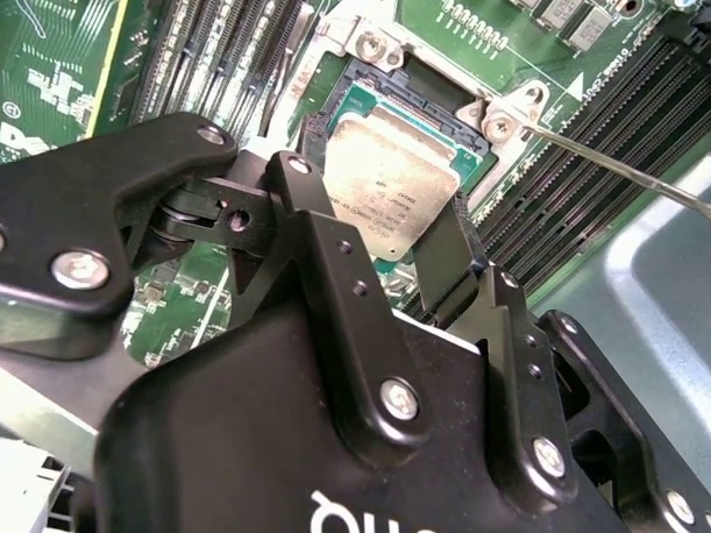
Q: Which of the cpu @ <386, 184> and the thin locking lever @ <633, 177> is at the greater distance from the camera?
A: cpu
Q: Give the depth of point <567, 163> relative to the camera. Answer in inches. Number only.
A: 6.0
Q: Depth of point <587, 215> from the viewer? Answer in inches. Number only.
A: 6.5
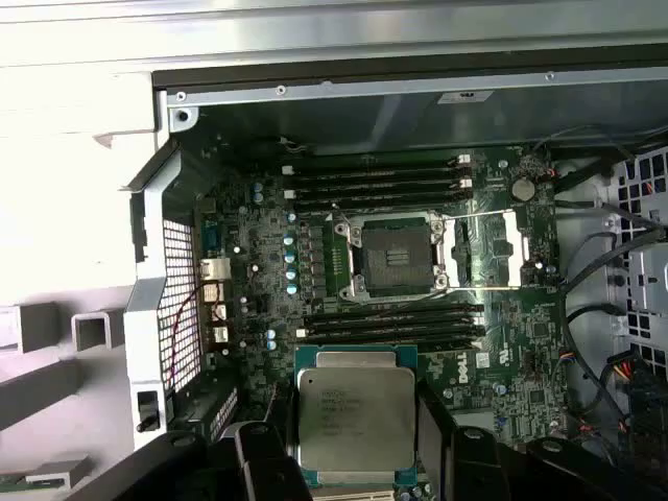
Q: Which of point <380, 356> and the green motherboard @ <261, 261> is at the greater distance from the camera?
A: green motherboard @ <261, 261>
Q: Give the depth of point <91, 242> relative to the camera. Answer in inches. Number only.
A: 14.3
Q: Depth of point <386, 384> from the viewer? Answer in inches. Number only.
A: 5.8
